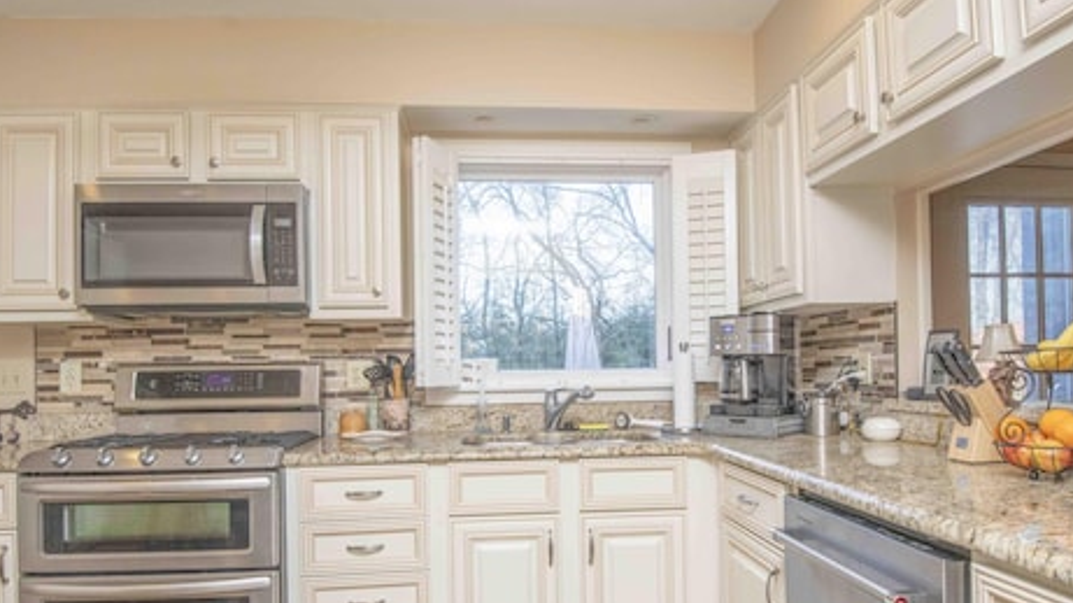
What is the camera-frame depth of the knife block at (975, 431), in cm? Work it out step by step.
Opposite edges: (981, 382), (980, 464)
True size parallel to the image plane ≈ 20.2 cm
Size in pixels = sqrt((981 - 980)^2 + (464 - 382)^2) = 82 px
Focal length ≈ 670 px
Distance from the camera = focal length * true size / size in pixels = 670 * 20.2 / 82 = 165.0 cm
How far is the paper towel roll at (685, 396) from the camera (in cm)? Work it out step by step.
Opposite edges: (682, 350), (685, 433)
True size parallel to the image plane ≈ 32.8 cm
Size in pixels = sqrt((685 - 682)^2 + (433 - 350)^2) = 83 px
Distance from the camera = focal length * true size / size in pixels = 670 * 32.8 / 83 = 264.8 cm
